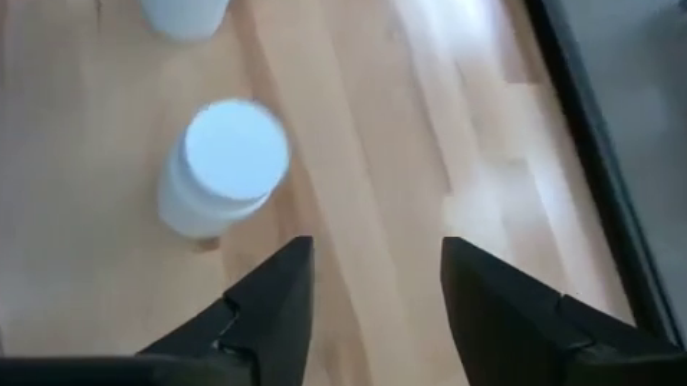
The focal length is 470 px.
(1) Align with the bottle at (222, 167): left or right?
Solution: Left.
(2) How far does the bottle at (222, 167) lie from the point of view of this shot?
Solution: 154 mm.
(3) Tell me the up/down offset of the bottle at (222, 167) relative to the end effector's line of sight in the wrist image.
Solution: 6 mm up.
